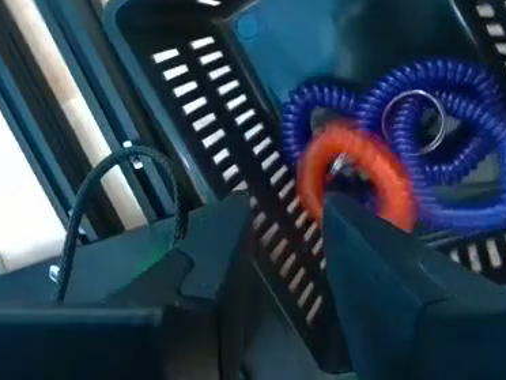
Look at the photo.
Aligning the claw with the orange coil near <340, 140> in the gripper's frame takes 25 mm right and 0 mm up.
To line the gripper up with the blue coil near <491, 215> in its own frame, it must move 18 mm down.
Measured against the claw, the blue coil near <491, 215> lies right.
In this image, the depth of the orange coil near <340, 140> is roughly 161 mm.
